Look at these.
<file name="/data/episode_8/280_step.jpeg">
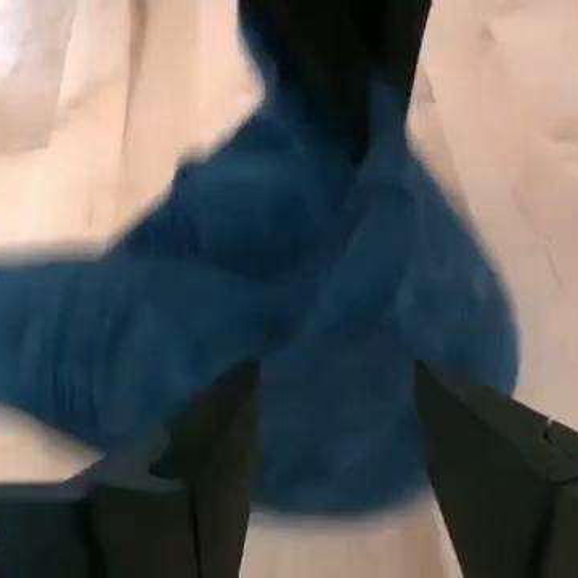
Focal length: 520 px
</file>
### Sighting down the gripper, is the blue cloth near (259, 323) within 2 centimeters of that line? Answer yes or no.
no

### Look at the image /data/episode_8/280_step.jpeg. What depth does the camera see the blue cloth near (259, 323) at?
20.1 centimeters

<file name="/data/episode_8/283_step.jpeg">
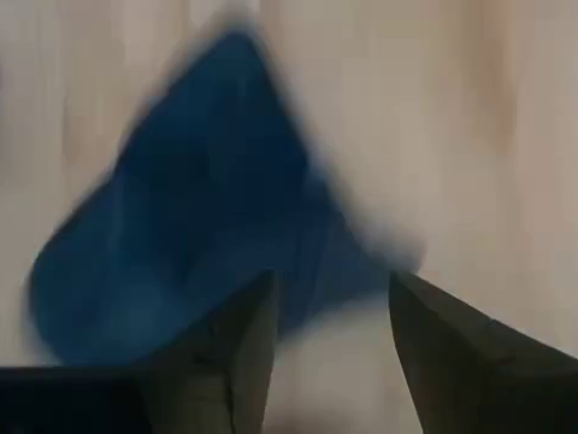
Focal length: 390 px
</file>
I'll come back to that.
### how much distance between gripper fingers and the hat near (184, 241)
15.1 centimeters

